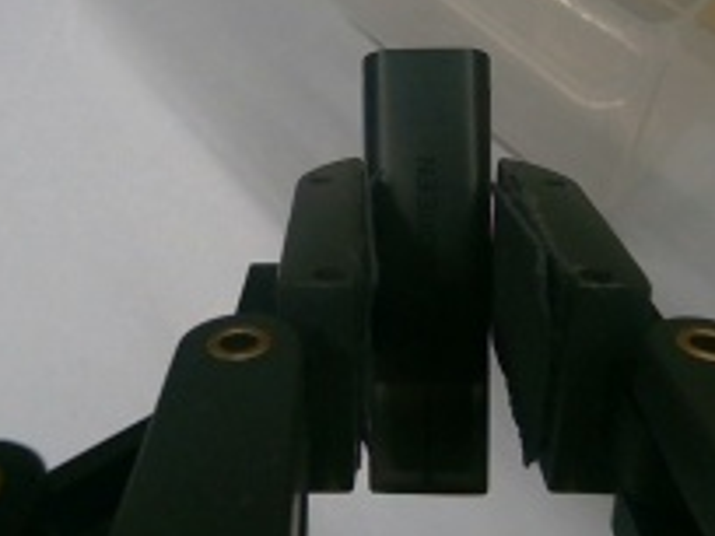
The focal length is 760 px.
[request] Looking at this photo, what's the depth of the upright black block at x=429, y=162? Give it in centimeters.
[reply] 8.9 cm
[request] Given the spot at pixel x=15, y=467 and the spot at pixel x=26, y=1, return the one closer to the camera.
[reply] The spot at pixel x=15, y=467
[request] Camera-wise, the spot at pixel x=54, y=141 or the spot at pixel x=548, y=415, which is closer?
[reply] The spot at pixel x=548, y=415
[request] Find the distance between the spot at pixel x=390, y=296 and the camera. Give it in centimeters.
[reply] 9.0 cm
